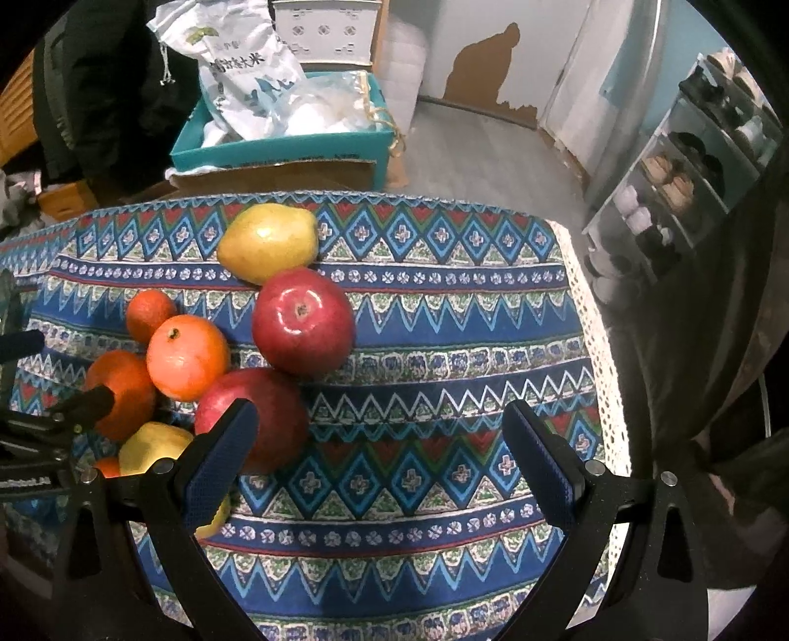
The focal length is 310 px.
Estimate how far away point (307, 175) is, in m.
0.428
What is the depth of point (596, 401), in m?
0.207
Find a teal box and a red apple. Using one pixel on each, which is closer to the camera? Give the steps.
Teal box: pixel (360, 145), depth ~ 39.9 cm
Red apple: pixel (302, 317), depth ~ 17.7 cm
Depths: 17.7 < 39.9
Closer: red apple
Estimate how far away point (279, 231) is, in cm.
20.0
